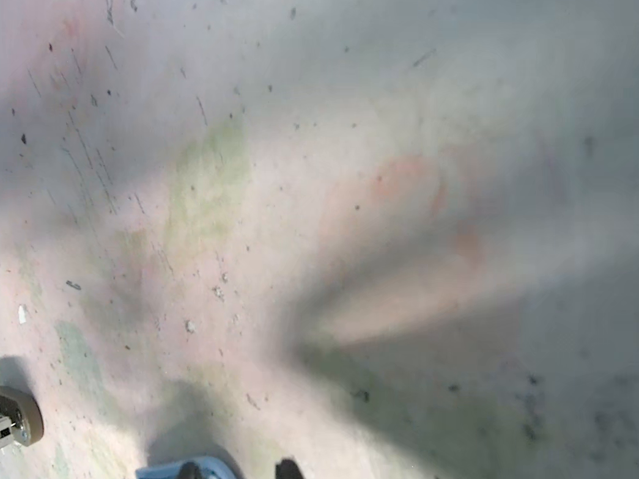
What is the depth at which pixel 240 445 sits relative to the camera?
0.425 feet

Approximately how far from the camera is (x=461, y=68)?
8.5 cm

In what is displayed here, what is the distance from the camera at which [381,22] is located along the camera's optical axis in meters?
0.09

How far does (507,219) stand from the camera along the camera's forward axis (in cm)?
8.5

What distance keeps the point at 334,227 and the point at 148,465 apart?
13.1 centimetres

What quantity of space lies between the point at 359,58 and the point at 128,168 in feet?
0.29

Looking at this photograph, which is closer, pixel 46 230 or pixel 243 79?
pixel 243 79

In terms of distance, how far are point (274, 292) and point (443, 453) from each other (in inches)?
2.03

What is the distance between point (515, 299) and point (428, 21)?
0.171 ft

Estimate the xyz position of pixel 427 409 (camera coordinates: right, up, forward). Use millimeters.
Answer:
(22, -35, 98)

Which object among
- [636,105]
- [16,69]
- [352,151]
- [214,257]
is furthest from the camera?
[16,69]

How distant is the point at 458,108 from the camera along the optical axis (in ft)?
0.28

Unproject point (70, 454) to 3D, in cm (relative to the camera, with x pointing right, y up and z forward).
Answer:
(-13.4, -11.0, 19.9)

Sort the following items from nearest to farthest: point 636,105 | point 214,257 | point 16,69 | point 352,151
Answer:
point 636,105 → point 352,151 → point 214,257 → point 16,69

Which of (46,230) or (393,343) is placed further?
(46,230)

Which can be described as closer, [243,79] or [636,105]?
[636,105]

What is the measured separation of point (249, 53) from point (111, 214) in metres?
0.08

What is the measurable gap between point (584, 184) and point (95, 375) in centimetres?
18.6

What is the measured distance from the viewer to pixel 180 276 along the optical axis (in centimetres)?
13.3

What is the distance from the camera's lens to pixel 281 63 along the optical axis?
103mm

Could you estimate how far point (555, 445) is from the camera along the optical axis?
8.7cm

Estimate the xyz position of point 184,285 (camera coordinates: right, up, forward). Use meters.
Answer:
(-0.046, -0.015, 0.133)

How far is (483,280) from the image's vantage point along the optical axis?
89mm
